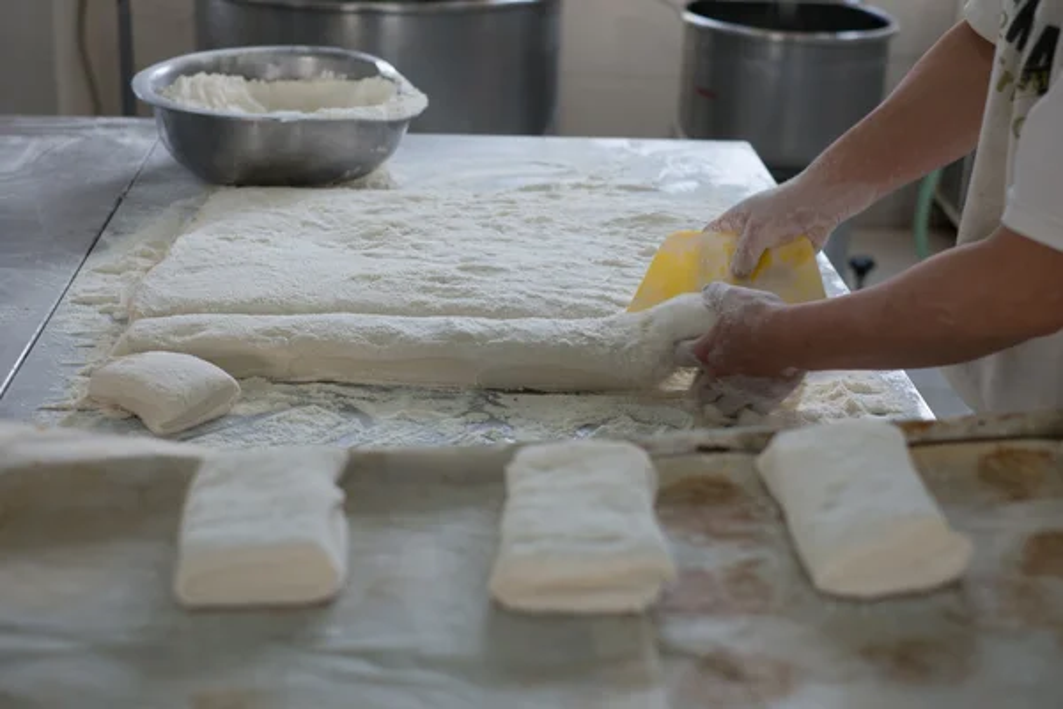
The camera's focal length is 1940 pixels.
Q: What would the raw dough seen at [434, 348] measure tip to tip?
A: 1.7 ft
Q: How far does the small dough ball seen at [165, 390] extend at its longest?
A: 0.4 ft
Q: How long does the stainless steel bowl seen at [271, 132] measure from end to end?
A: 1.0 ft
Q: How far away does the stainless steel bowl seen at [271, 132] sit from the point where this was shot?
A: 6.8 ft
